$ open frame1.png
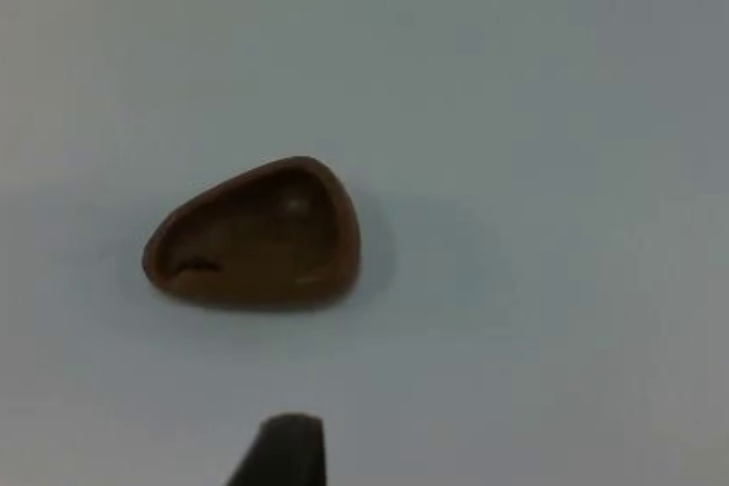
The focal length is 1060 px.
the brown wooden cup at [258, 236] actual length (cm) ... 9.1
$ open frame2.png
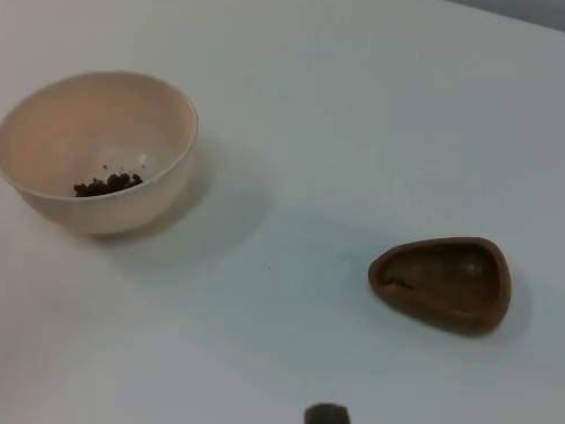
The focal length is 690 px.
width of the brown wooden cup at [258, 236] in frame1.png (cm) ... 6.5
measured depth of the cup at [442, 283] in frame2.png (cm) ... 47.8
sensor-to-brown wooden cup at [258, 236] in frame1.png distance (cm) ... 47.5
